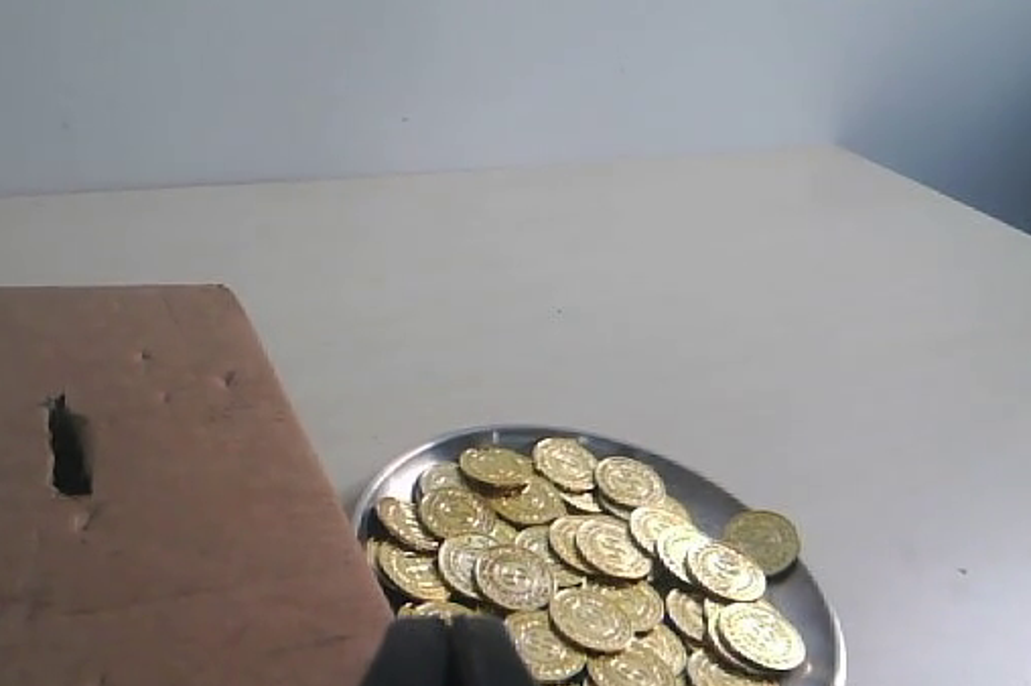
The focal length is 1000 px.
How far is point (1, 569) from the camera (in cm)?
22.6
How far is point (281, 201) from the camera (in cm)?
70.3
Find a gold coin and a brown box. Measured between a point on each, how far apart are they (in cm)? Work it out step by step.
Gold coin: at (587, 620), depth ≈ 39.6 cm
Brown box: at (25, 650), depth ≈ 20.9 cm
Difference across the image ≈ 14.7 cm
Depth difference = 39.6 − 20.9 = 18.7 cm
Distance = √(difference across the image² + depth difference²) = √(14.7² + 18.7²) = 23.8 cm
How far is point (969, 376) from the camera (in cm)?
67.0
